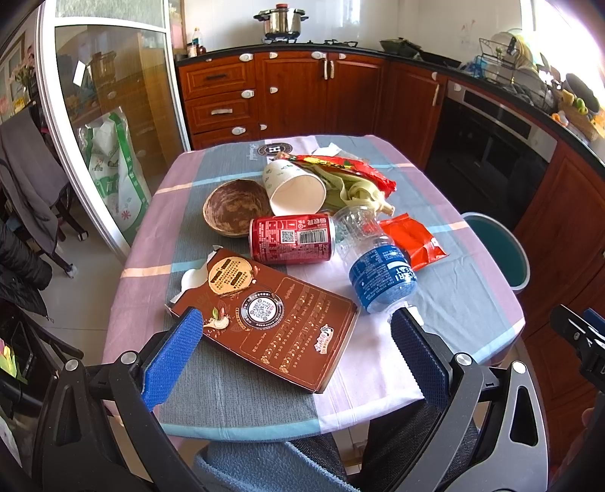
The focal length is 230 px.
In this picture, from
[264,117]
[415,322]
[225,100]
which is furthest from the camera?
[264,117]

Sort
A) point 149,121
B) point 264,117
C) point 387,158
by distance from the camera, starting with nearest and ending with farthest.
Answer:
point 387,158
point 149,121
point 264,117

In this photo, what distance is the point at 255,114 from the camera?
116.5cm

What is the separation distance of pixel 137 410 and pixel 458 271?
0.343 metres

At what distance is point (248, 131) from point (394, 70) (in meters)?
0.981

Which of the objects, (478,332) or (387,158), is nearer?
(478,332)

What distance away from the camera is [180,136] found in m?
1.071

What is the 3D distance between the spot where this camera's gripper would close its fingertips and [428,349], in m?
0.078

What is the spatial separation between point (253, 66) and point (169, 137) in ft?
1.906

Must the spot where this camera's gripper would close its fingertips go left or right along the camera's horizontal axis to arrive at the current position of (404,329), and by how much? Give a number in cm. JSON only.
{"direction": "right", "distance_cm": 5.0}

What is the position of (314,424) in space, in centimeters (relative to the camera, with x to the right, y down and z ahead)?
(1.6, 15.7, 16.0)

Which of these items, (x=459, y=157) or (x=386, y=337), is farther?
(x=459, y=157)

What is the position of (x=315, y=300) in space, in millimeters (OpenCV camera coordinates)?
(20, 54, 227)

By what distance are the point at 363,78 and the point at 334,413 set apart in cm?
154.7

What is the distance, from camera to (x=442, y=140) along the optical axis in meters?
0.888

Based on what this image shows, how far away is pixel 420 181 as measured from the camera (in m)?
0.416

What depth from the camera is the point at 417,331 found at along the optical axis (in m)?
0.083

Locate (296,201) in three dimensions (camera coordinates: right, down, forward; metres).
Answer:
(0.001, -0.056, 0.291)

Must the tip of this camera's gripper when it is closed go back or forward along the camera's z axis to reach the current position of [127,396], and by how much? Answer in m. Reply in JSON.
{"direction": "back", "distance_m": 0.086}

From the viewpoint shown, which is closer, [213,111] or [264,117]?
[213,111]

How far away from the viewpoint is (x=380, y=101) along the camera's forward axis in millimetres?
1236

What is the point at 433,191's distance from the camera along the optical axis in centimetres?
39.2

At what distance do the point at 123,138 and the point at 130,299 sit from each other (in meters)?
0.773

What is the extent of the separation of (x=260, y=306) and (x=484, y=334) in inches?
10.45

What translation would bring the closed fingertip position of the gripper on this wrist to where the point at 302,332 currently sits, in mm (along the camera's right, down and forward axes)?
(7, 45, 74)

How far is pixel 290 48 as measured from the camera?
91.5cm

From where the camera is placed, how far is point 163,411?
155 mm
